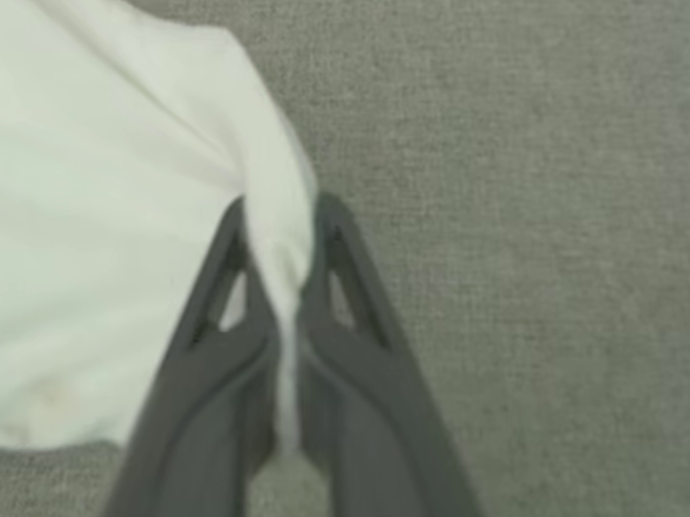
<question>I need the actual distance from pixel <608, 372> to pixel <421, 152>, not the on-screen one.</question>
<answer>About 64 millimetres</answer>
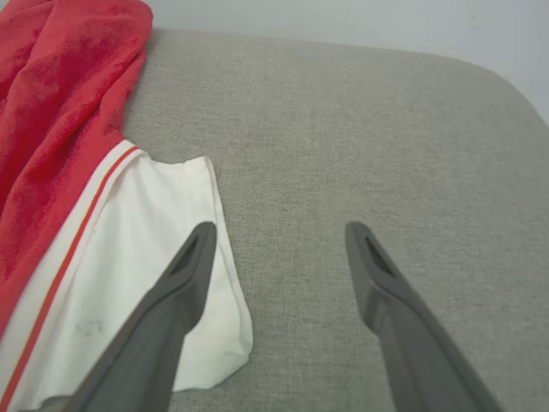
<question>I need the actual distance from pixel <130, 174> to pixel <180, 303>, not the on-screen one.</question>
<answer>About 149 millimetres</answer>
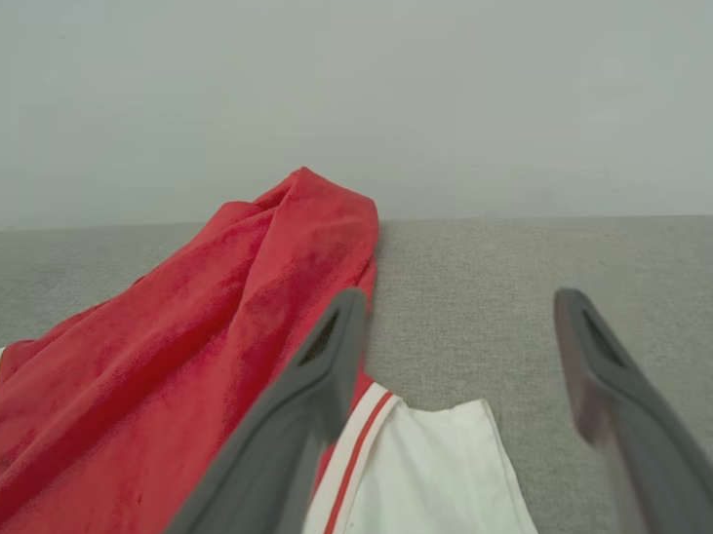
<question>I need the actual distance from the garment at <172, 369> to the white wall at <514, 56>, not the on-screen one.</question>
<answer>About 454 millimetres</answer>
